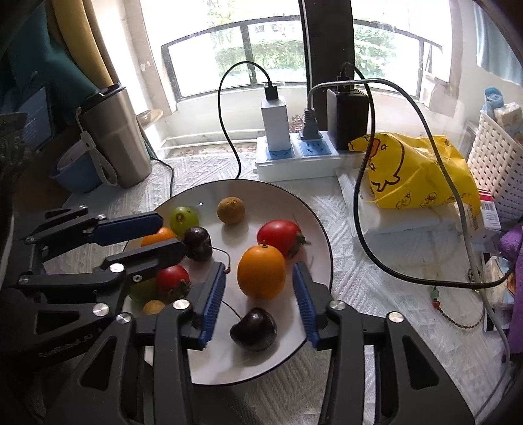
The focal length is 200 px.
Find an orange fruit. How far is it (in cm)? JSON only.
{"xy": [262, 264], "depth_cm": 11.8}
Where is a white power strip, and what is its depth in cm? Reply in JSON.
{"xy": [313, 160], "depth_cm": 20.8}
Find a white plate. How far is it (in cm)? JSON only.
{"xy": [222, 363], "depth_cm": 10.0}
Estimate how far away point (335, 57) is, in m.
0.200
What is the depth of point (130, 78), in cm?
115.3
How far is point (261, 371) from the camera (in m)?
0.083
